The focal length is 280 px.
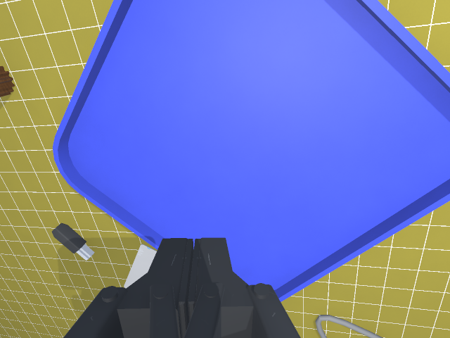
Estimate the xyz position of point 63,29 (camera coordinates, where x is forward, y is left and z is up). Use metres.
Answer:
(0.219, 0.124, 0.107)

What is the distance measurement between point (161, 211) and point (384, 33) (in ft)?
0.750

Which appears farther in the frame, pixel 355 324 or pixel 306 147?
pixel 355 324

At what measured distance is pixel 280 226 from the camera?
0.833ft

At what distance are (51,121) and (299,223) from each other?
0.797 feet

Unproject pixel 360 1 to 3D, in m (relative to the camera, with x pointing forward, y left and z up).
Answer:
(0.161, -0.078, 0.096)

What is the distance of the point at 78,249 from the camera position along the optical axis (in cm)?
31.8

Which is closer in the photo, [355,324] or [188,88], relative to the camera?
[188,88]

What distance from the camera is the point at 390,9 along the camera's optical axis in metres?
0.167

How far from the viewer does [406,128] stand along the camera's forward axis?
192 mm

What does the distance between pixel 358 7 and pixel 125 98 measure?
17.6cm

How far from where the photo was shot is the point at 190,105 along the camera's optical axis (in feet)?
0.724

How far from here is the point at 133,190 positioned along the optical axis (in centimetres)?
27.4

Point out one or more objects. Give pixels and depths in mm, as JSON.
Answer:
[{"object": "plug", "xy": [71, 240], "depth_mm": 317}, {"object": "tray", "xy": [269, 130], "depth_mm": 215}]

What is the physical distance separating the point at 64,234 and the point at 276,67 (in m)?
0.282

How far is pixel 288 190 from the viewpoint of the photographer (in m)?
0.235

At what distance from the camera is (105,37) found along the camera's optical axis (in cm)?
19.8
